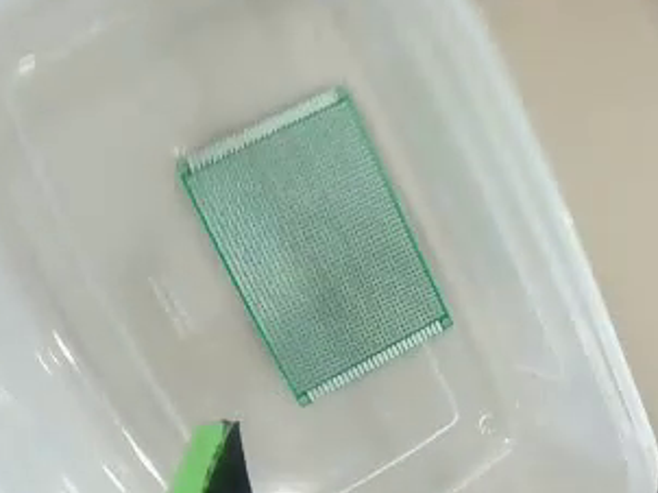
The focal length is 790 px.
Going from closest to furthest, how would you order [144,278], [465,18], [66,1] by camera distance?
[465,18] < [66,1] < [144,278]

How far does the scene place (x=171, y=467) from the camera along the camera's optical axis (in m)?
0.349

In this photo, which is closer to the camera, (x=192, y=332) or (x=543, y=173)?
(x=543, y=173)

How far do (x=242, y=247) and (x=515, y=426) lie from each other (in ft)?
0.523

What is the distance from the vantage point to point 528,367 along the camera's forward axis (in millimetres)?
371

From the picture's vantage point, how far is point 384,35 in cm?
33.2

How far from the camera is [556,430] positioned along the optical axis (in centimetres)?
37.9

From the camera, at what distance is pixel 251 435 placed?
0.353 m

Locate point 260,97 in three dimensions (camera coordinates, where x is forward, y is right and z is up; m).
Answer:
(0.328, -0.030, 0.062)

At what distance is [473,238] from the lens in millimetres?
355

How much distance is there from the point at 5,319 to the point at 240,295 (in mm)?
105

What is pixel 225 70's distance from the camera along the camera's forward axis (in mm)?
324

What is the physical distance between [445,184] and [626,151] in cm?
9.5

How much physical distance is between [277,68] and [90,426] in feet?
0.584

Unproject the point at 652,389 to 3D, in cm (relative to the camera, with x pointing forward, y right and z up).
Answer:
(38.6, 16.8, -7.8)

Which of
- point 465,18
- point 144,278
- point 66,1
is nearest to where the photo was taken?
point 465,18

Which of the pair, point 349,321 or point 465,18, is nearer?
point 465,18

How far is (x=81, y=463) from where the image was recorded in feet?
1.121

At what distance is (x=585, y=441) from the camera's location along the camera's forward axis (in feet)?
1.256

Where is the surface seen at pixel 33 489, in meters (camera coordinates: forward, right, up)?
(0.340, -0.140, -0.113)

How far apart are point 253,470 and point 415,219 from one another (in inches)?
5.42

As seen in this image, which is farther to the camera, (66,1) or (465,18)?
(66,1)

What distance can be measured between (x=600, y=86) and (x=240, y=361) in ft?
0.690
